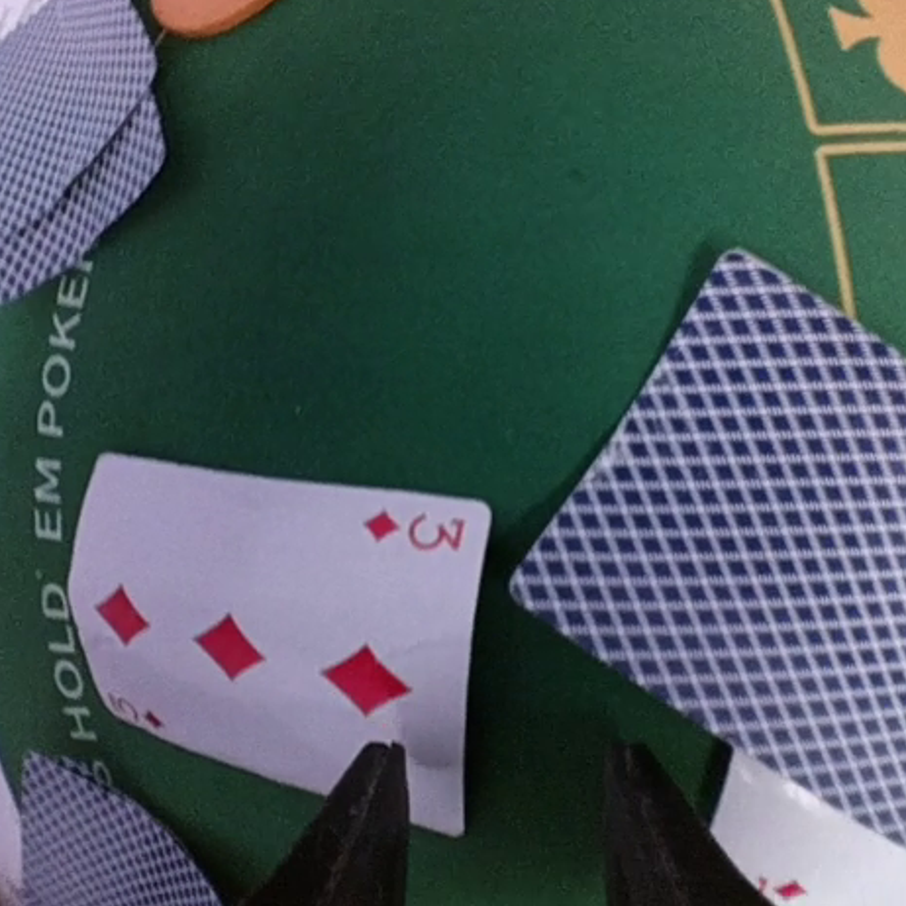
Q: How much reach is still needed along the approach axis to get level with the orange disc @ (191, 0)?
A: around 3.6in
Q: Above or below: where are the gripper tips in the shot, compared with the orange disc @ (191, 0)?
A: below
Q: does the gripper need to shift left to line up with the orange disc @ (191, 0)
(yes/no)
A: yes
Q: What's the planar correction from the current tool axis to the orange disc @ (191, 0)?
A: 2.9in to the left, 5.0in up
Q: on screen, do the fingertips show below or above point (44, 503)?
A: below
